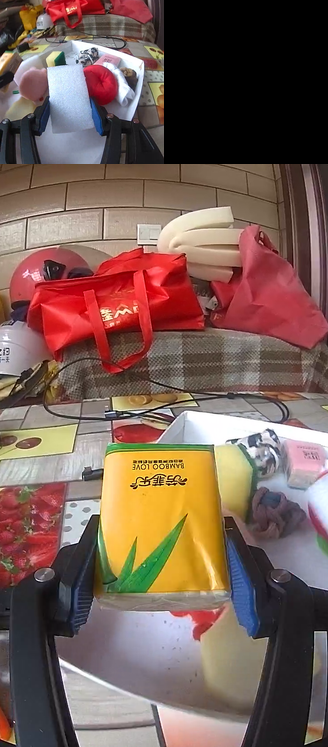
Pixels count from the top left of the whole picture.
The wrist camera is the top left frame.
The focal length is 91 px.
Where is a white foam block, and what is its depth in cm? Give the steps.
Position in the image: (70, 98)
Edge pixels: (49, 100), (89, 97)
Span in the image = √((89 − 49)² + (100 − 97)²) = 40 px
Actual span ≈ 5.1 cm
Depth = focal length × actual span ÷ span in the image = 91 × 5.1 ÷ 40 = 11.6 cm
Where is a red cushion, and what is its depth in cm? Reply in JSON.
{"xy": [101, 82], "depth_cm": 14.0}
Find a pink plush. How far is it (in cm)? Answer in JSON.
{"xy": [32, 84], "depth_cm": 14.4}
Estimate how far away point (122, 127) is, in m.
0.064
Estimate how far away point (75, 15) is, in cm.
50.1
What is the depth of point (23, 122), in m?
0.065
